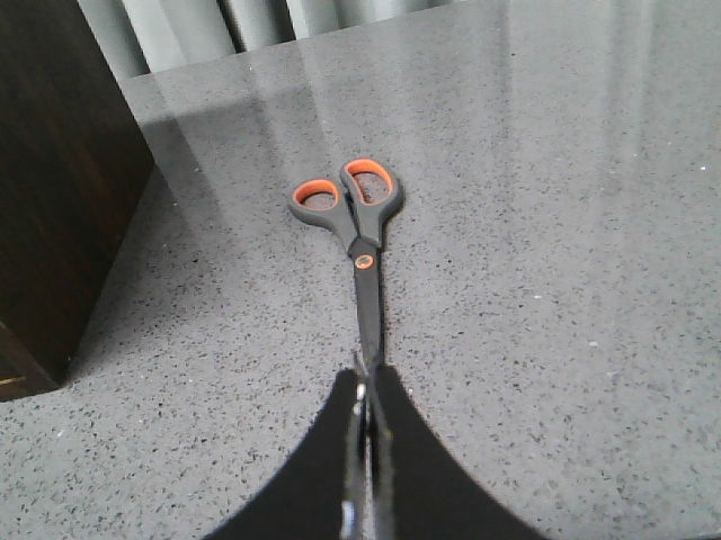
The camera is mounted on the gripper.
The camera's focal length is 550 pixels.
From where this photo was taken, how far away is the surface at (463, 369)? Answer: Around 26.3 cm.
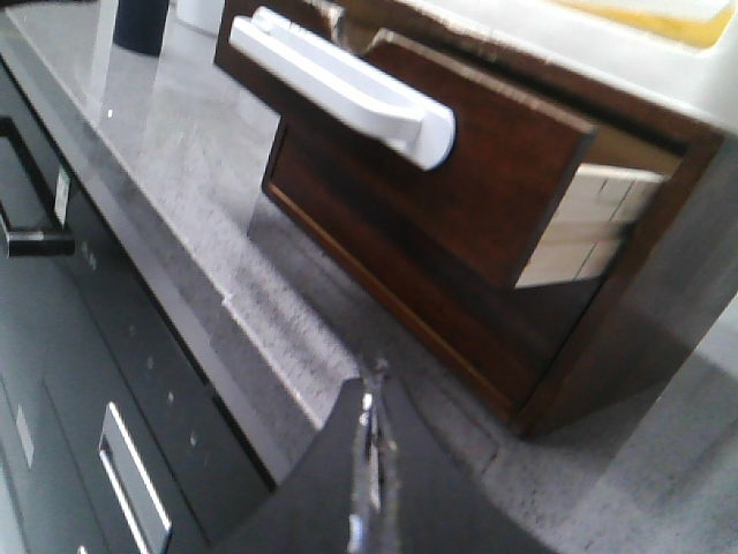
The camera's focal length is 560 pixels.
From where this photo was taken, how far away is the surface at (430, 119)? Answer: Around 27.6 cm.
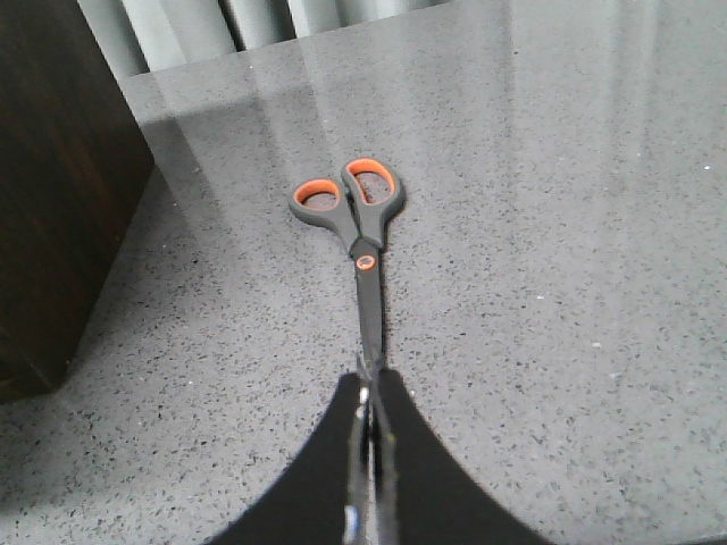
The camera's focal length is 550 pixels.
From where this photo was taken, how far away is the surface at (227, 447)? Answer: Around 25.4 cm.
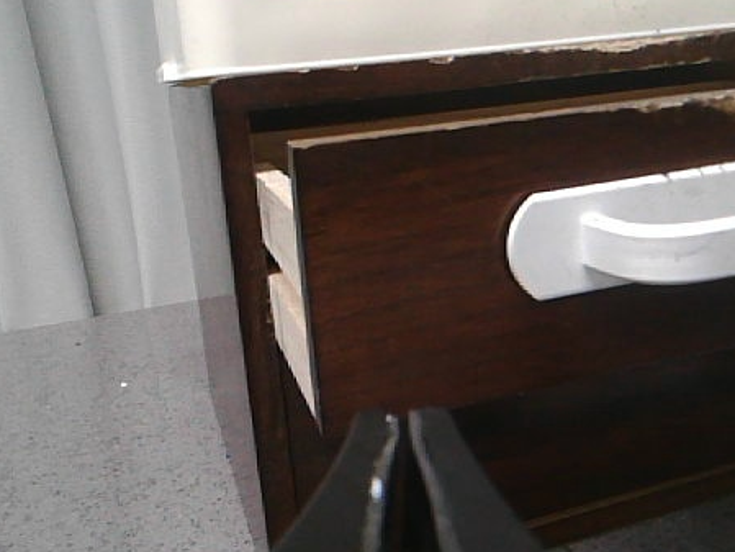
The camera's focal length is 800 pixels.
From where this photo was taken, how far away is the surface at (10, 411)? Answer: Around 59.9 cm.
